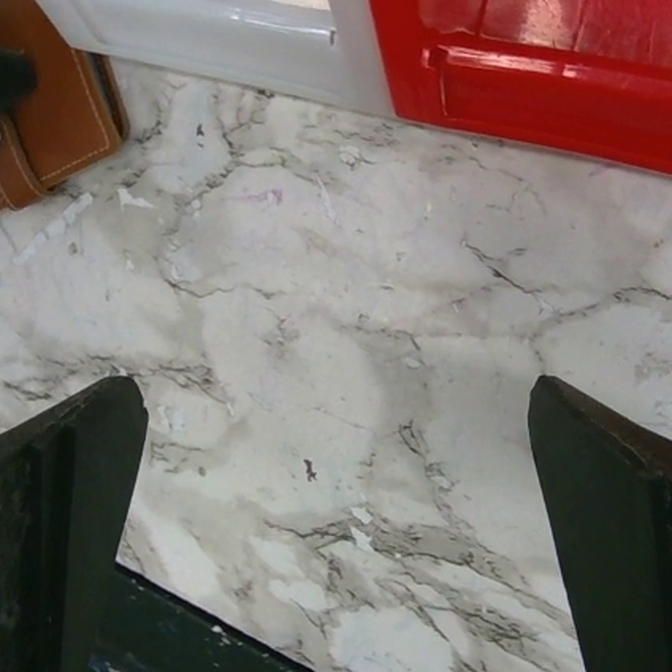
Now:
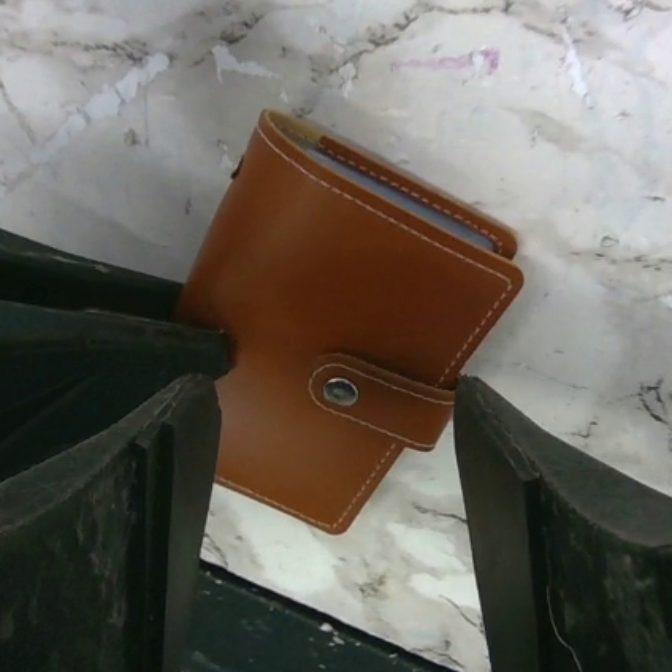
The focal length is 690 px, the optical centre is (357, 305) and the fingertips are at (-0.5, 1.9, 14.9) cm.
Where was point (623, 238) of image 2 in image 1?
[371, 315]
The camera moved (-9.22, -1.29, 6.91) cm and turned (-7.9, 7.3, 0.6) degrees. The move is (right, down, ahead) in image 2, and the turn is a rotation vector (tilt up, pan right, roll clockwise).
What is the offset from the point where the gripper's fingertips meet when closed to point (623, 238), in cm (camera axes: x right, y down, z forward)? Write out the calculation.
In image 1: (371, 315)
Lens distortion: small
With the camera's turn undone = (371, 315) rotated by (7.9, -7.3, -0.6) degrees = (282, 219)
Disparity in x = 282 - 623 = -341 px
Pixels from centre = 282 - 357 = -75 px
Depth = (focal length × move right - pixels from centre × move ahead) / disparity = (690 × (-9.22) - (-75) × 6.91) / (-341) = (-6361.8 - (-518.25)) / (-341) = -5843.55 / (-341) = 17.1 cm
Right of the camera = (x - centre x) × depth / focal length = (623 - 357) × 17.1 / 690 = 6.6 cm
Down from the camera = (y - centre y) × depth / focal length = (238 - 305) × 17.1 / 690 = -1.7 cm
Offset = (right, down, depth) - fingertips = (6.6, -1.7, 17.1) - (-0.5, 1.9, 14.9) = (7.1, -3.6, 2.2) cm
Would the fingertips close on that exact spot? no
